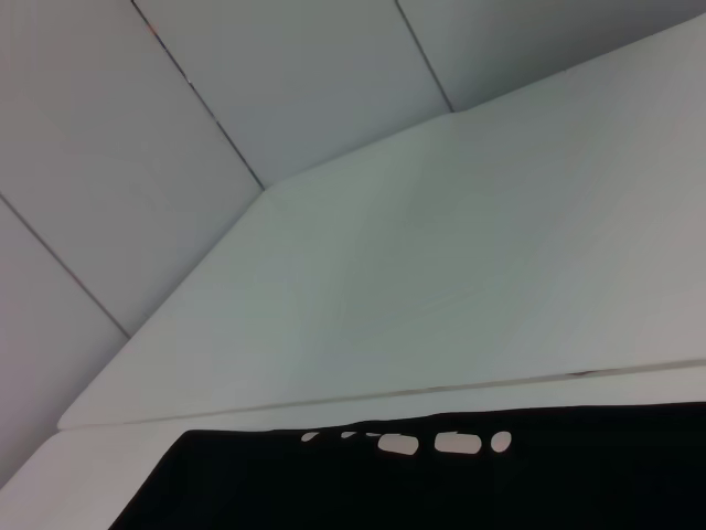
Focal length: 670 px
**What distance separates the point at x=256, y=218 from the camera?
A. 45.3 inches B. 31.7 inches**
A.

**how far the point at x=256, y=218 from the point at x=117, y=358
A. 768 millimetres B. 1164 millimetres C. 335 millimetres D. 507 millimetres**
C.

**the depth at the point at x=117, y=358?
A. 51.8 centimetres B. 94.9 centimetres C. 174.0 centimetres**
B.

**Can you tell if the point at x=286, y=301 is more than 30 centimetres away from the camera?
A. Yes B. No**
A.

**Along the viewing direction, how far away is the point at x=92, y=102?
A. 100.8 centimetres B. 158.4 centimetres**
A.

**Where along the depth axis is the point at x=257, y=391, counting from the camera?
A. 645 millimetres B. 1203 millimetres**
A.

